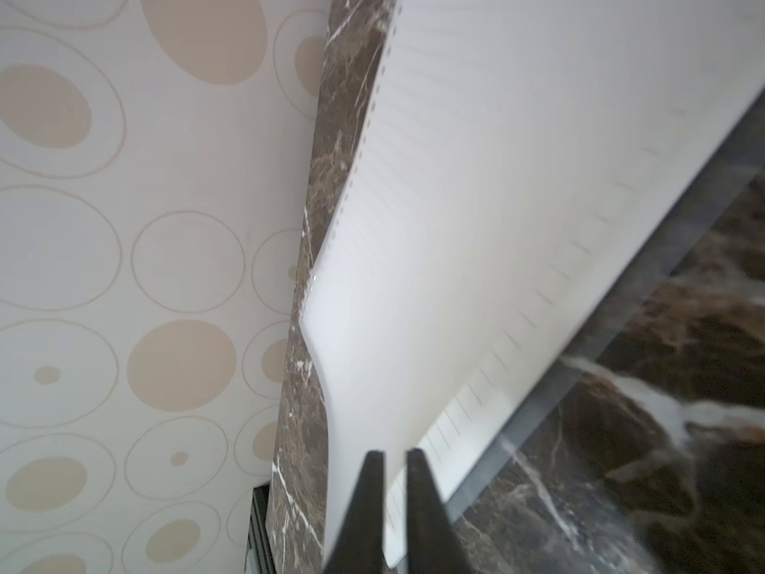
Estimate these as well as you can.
### The distance from the gripper fingertips to the large lined notebook is what?
[A] 0.062 m
[B] 0.032 m
[C] 0.119 m
[C]

